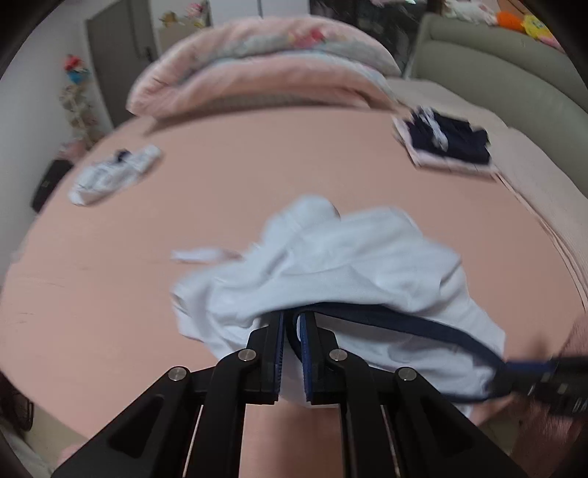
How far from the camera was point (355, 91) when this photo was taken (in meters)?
0.571

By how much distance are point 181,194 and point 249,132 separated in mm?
269

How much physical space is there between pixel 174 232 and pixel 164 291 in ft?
0.312

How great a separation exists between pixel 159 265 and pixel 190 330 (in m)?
0.112

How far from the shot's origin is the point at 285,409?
15.0cm

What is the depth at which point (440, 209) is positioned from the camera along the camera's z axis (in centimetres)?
29.6

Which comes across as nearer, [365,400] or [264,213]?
[365,400]

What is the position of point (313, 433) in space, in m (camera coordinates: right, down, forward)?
(0.017, 0.148, 0.136)

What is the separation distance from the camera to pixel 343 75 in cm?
51.8

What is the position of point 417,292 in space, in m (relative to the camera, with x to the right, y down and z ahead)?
(0.069, 0.024, 0.110)

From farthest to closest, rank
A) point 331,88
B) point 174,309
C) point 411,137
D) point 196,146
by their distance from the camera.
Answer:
point 331,88
point 196,146
point 411,137
point 174,309

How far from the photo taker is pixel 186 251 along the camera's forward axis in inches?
10.40

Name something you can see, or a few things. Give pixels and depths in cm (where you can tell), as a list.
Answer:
- pink bed (257, 166): 38.6 cm
- pale-blue garment (331, 265)
- rolled quilt (257, 63): 51.1 cm

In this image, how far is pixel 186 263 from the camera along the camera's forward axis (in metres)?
0.252

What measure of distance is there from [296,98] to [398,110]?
0.389 m

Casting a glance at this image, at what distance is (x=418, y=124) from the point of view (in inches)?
14.20

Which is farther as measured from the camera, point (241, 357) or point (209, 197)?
point (209, 197)

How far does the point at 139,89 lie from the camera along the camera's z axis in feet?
1.627
